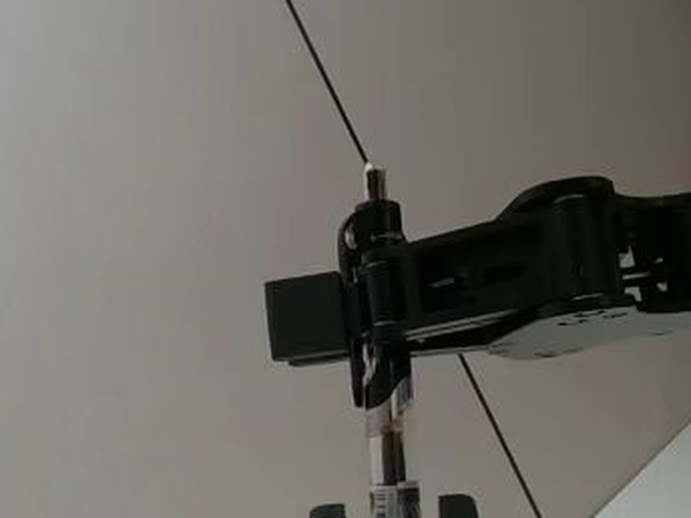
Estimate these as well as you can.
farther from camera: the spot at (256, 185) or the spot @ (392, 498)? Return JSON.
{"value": "spot at (256, 185)"}
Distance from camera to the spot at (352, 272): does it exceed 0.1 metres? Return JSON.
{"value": true}
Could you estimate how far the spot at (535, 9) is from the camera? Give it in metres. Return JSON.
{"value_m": 0.672}
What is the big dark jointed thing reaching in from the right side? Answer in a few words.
A robot arm
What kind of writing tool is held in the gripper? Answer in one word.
Pen
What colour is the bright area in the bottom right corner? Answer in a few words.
White
